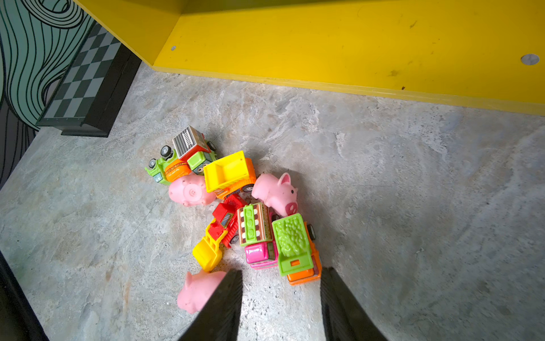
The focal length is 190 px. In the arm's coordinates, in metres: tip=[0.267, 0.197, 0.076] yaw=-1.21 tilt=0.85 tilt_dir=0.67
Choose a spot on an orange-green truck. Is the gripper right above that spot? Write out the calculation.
Orange-green truck: pixel (295, 248)
Going straight down, the gripper lands at: (298, 266)
Offset right in the image: about -0.002 m
Offset up in the image: about 0.011 m
Image right, in the arm's axes = (cos(yaw), sin(yaw)) = (cos(-1.21), sin(-1.21)) = (0.353, -0.936)
Image up, in the arm's axes = (-sin(yaw), cos(yaw)) = (0.936, 0.353)
Move = offset right * image right + offset up * image up = -0.002 * (0.353, -0.936) + 0.011 * (0.936, 0.353) = (0.010, 0.006) m
Target = tip + move = (0.267, 0.197) + (0.010, 0.006) = (0.277, 0.203) m
Distance to move = sqrt(0.010^2 + 0.006^2) = 0.012 m
Lined up (within 0.02 m)? 0.012 < 0.02, so yes
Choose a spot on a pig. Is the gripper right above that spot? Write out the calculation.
Pig: pixel (197, 289)
Going straight down, the gripper lands at: (298, 266)
Offset right in the image: about -0.087 m
Offset up in the image: about -0.020 m
Image right, in the arm's axes = (cos(yaw), sin(yaw)) = (cos(-1.21), sin(-1.21)) = (0.353, -0.936)
Image up, in the arm's axes = (-sin(yaw), cos(yaw)) = (0.936, 0.353)
Move = offset right * image right + offset up * image up = -0.087 * (0.353, -0.936) + (-0.020) * (0.936, 0.353) = (-0.049, 0.074) m
Target = tip + move = (0.267, 0.197) + (-0.049, 0.074) = (0.218, 0.271) m
Distance to move = sqrt((-0.049)^2 + 0.074^2) = 0.089 m
Lined up (within 0.02 m)? 0.089 >= 0.02, so no
